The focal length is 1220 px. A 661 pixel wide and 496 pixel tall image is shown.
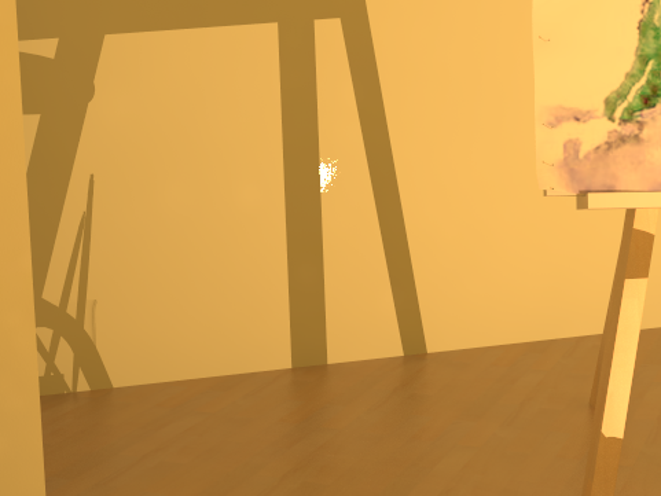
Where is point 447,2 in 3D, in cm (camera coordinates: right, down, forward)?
(37, -77, 390)

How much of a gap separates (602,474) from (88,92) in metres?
1.87

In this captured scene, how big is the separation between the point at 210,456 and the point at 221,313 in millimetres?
783

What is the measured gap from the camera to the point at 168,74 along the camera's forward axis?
360cm

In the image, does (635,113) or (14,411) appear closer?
(14,411)

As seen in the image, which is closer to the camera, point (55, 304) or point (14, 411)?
point (14, 411)

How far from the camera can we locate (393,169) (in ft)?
12.9

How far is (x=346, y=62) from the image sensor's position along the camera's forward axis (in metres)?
3.81

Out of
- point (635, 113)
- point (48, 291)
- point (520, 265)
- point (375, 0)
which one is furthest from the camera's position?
point (520, 265)

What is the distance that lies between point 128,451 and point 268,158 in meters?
1.08

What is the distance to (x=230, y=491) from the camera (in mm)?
2830

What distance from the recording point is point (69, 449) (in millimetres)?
3120

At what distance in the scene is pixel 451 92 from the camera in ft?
13.0

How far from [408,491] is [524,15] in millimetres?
1837

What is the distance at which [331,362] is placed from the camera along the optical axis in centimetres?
395

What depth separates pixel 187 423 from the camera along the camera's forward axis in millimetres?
3333

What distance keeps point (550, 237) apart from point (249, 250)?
109 centimetres

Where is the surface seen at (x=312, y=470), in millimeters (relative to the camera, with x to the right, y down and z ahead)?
(-44, 547, 2966)

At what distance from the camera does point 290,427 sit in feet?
10.8

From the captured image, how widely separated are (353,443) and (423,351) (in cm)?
96

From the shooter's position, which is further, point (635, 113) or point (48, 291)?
point (48, 291)

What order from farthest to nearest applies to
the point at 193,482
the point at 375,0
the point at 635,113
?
1. the point at 375,0
2. the point at 193,482
3. the point at 635,113

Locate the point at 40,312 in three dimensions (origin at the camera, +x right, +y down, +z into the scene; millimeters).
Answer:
(-845, 190, 3562)
